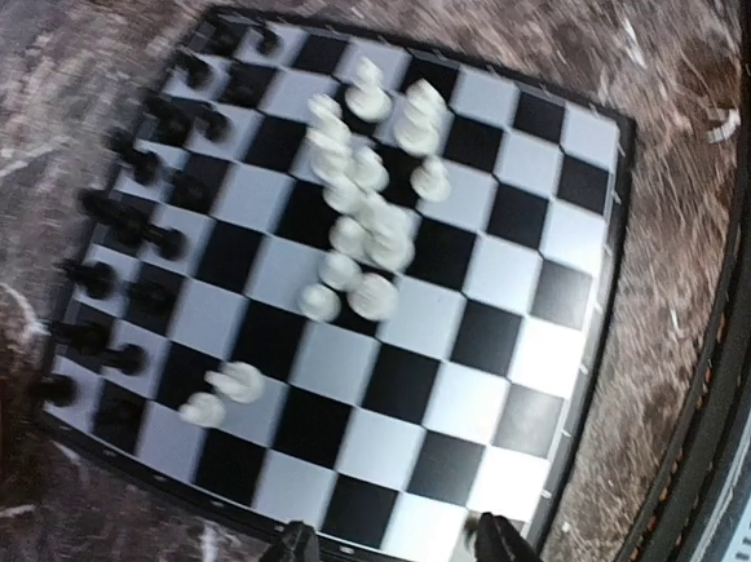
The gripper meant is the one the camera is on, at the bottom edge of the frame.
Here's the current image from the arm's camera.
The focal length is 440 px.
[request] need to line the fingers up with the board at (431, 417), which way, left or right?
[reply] Right.
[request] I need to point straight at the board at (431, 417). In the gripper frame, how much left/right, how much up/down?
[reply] Right: 1.7 cm, down: 3.9 cm.
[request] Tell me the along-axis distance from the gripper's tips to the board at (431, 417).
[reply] About 9.5 cm.
